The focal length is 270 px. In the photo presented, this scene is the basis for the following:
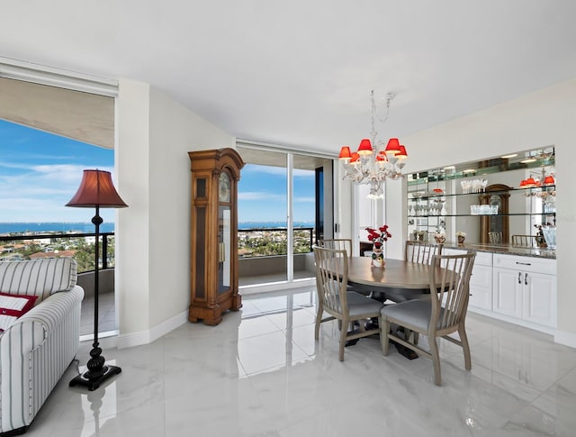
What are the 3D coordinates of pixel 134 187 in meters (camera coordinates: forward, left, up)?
(2.66, 1.51, 0.30)

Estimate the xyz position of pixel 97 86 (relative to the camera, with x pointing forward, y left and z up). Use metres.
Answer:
(2.60, 1.83, 1.27)

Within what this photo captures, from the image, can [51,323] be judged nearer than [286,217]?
Yes

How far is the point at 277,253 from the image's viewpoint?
18.2ft

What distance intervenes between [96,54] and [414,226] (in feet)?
15.7

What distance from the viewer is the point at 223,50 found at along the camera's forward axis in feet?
7.13

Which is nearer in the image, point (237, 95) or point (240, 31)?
point (240, 31)

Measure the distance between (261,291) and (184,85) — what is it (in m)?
3.26

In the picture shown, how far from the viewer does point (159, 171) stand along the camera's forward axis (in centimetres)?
285

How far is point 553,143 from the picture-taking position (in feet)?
9.46

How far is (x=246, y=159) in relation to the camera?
509cm

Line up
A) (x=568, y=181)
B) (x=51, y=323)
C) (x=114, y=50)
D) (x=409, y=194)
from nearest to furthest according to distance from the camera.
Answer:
(x=51, y=323), (x=114, y=50), (x=568, y=181), (x=409, y=194)

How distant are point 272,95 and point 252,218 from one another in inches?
96.6

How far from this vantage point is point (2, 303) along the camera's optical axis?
1874mm

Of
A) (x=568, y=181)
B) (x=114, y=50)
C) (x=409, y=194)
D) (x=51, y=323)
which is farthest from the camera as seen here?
(x=409, y=194)

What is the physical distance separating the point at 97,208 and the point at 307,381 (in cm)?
210

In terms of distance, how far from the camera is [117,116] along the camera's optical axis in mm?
2650

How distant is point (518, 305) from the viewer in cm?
311

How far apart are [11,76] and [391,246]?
526 cm

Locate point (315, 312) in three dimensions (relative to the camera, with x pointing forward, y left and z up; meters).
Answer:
(3.61, -0.37, -1.25)

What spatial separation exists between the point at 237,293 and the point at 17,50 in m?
3.20

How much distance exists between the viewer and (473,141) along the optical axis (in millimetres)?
3648

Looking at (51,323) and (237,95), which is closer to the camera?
(51,323)
